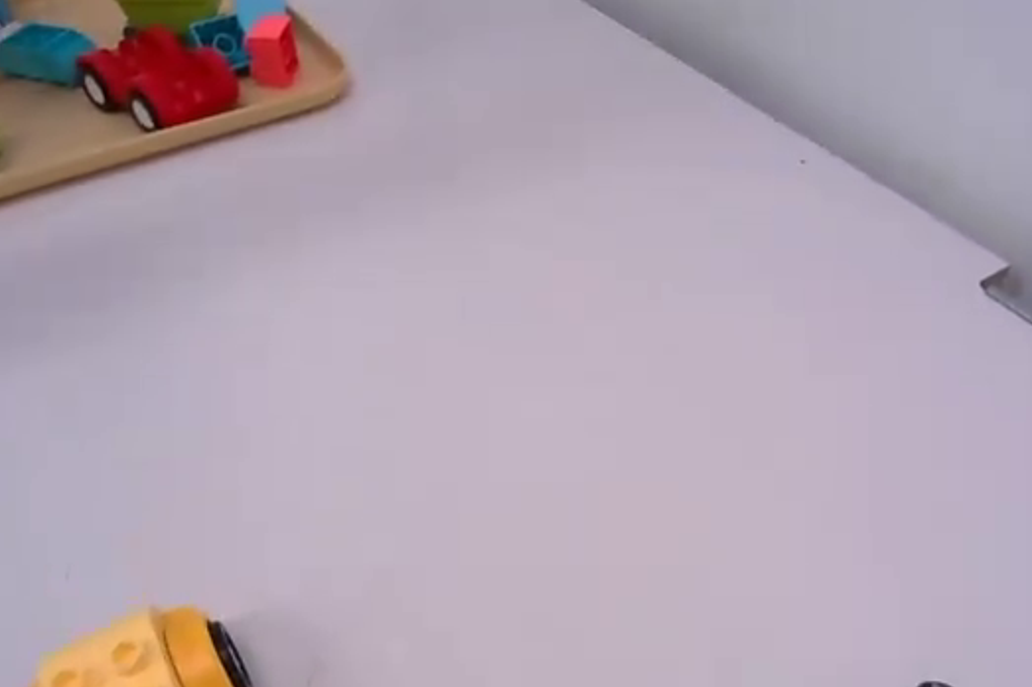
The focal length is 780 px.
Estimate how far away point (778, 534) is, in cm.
28.6
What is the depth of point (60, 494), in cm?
29.9
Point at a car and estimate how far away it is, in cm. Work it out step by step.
Pixel: (168, 81)
Edges: (87, 95), (225, 60)
Apparent size = √((225 - 87)² + (95 - 60)²) = 142 px
True size ≈ 8.9 cm
Depth = focal length × true size / apparent size = 780 × 8.9 / 142 = 48.9 cm
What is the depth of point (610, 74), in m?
0.509
